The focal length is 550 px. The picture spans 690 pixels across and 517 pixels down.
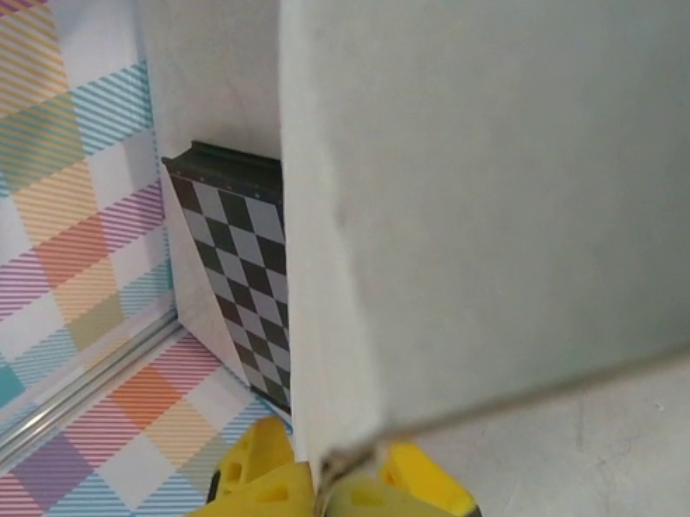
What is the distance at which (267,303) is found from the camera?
578 millimetres

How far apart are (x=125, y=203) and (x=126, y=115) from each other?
0.430 feet

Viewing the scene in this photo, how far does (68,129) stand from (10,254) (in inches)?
6.26

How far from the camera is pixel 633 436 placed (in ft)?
1.328

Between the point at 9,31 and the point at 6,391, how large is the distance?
50.8 centimetres

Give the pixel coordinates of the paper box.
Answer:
(528, 189)

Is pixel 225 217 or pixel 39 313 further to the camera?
pixel 39 313

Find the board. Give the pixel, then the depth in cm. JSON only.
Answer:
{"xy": [236, 262], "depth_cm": 57.3}

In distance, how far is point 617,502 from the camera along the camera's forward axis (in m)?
0.454

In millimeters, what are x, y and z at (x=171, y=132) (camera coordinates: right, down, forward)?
(-189, -137, 597)

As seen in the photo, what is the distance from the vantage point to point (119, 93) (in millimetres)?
573

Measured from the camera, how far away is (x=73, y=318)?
75.2cm

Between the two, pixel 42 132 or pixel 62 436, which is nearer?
pixel 42 132

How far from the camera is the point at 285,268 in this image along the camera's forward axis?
514 mm

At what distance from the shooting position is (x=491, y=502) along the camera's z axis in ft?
1.918

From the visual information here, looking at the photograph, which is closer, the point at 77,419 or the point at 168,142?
the point at 168,142

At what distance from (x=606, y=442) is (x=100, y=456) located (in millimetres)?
722

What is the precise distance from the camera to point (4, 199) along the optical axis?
21.21 inches

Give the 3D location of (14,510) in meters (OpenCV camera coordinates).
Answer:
(-0.480, 0.367, 0.748)
